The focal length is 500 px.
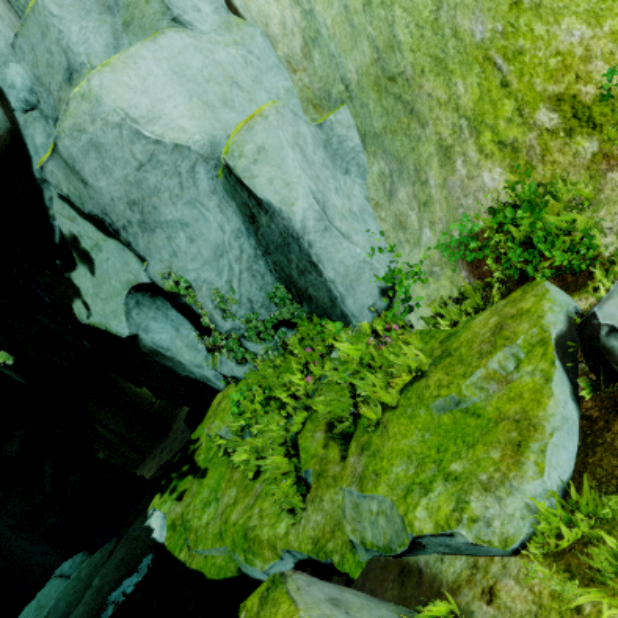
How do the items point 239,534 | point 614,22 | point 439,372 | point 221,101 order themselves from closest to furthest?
1. point 439,372
2. point 614,22
3. point 239,534
4. point 221,101

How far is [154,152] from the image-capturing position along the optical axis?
21.4ft

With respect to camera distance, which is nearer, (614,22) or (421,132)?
(614,22)

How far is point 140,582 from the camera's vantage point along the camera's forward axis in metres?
8.47

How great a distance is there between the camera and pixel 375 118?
684 cm

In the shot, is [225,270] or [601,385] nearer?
[601,385]

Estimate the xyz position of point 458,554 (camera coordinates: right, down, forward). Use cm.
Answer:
(107, 176, 337)

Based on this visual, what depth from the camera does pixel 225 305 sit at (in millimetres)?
7510

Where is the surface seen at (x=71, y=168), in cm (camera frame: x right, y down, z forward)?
(-308, -176, 685)

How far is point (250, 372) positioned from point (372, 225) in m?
3.01

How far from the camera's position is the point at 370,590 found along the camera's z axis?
13.5 feet

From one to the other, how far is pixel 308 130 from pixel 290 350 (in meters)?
3.07

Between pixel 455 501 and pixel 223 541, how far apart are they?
5.05m

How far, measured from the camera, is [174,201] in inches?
270

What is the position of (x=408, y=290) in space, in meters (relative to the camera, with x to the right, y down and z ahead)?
(1.31, -0.20, 6.70)

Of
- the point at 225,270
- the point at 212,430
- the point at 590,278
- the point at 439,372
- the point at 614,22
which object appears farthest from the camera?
the point at 212,430

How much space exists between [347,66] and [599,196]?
11.4 feet

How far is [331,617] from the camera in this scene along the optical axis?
113 inches

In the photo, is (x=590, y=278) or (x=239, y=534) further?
(x=239, y=534)

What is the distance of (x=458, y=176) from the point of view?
623 cm

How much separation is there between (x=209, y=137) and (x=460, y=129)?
3.03 metres

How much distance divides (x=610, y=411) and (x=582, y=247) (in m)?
1.70

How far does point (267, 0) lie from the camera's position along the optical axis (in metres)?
7.15
